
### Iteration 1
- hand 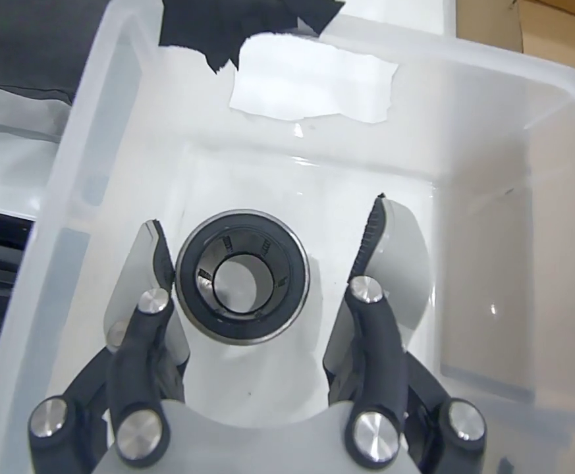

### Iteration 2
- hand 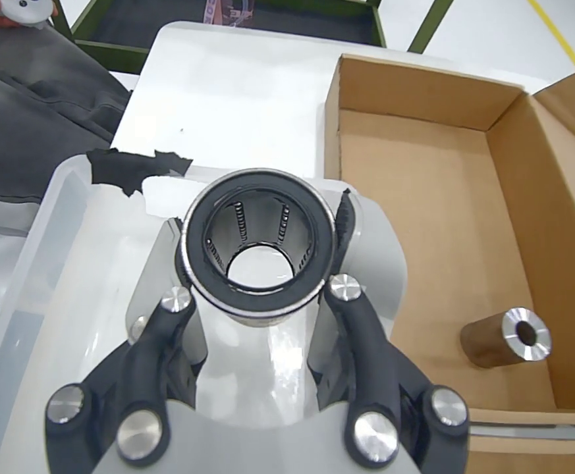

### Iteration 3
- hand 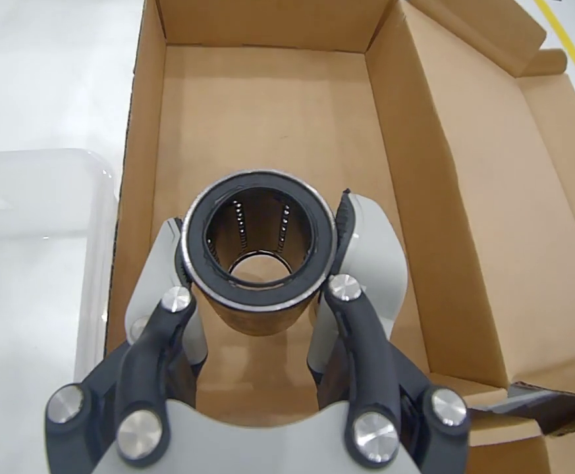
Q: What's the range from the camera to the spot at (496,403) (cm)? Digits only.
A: 17.3
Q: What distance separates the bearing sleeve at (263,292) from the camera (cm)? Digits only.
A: 9.9
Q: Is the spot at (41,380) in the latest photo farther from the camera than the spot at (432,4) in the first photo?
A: No
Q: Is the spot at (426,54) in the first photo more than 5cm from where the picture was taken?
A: Yes
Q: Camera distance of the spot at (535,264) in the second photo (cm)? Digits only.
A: 30.3
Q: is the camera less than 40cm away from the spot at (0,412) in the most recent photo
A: Yes
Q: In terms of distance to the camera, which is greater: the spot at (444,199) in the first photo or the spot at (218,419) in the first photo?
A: spot at (444,199) in the first photo
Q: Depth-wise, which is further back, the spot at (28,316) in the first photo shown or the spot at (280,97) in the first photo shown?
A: spot at (280,97) in the first photo shown
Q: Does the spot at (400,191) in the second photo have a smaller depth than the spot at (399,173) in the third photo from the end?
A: No
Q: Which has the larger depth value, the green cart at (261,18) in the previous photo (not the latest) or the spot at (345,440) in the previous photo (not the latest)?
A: green cart at (261,18) in the previous photo (not the latest)
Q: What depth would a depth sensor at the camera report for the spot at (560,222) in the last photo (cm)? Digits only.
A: 28.7
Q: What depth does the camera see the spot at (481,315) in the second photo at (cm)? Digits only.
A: 28.9
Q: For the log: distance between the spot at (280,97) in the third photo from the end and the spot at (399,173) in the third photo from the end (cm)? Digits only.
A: 9.3
